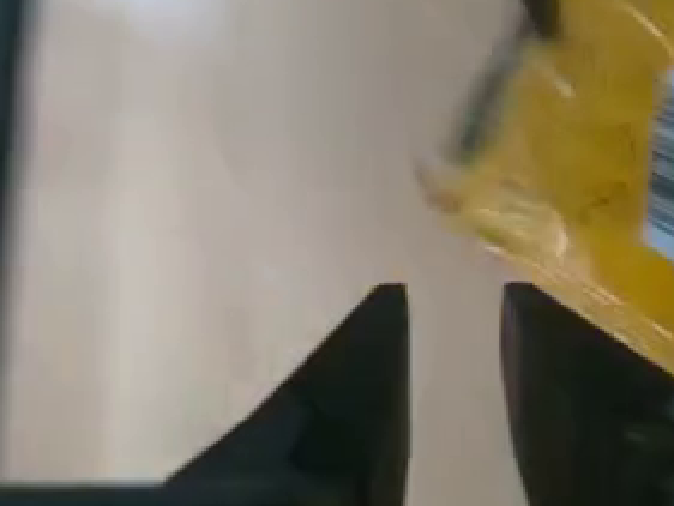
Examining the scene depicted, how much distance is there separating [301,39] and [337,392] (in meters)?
0.148

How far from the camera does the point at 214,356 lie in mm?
196

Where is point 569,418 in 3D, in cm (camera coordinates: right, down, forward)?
(2.3, 1.7, 7.8)

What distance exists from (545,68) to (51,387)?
16.0cm

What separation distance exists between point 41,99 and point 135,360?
10.1 cm

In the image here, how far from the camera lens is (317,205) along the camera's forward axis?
189 millimetres

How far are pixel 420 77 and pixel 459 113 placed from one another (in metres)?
0.015

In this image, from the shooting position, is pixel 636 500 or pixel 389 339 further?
pixel 389 339

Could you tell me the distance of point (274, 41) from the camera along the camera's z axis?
0.208 meters

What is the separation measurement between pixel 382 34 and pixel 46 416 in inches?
5.44

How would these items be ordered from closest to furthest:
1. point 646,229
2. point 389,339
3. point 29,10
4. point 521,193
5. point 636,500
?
point 636,500, point 389,339, point 646,229, point 521,193, point 29,10

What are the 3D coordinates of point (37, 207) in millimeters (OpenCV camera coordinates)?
(-92, -14, 244)

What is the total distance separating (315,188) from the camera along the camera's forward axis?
19.1cm

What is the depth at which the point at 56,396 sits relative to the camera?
0.221 metres

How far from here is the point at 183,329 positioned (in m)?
0.203

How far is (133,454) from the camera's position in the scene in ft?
0.664

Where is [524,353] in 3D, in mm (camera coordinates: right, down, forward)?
(22, 12, 91)

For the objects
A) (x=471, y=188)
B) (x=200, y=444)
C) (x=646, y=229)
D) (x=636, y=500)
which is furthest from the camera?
(x=200, y=444)

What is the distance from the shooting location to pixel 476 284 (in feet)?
0.539

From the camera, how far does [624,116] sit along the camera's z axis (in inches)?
4.93

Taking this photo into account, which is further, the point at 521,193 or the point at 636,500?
the point at 521,193

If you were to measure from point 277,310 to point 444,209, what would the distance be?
48mm
